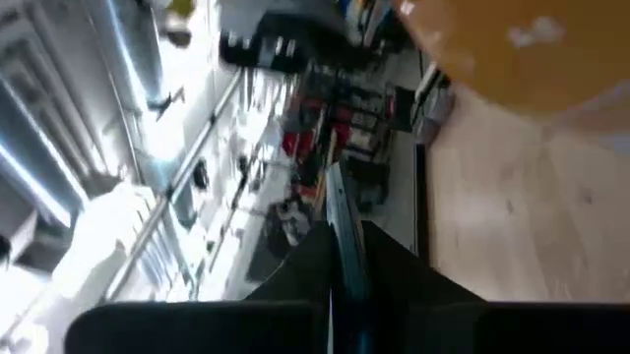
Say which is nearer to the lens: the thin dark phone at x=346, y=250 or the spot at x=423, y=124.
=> That's the thin dark phone at x=346, y=250.
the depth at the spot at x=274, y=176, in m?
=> Around 5.12 m.
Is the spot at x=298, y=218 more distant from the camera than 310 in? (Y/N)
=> N
